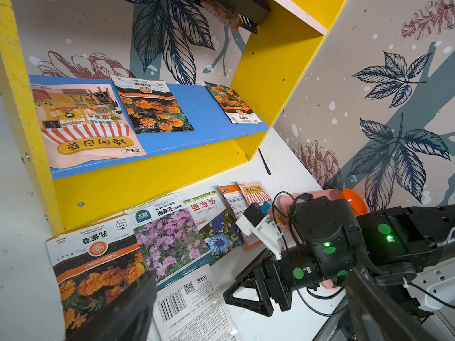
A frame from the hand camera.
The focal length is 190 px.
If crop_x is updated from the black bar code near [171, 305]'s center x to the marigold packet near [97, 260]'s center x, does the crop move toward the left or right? left
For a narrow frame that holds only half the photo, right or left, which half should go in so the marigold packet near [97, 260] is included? left
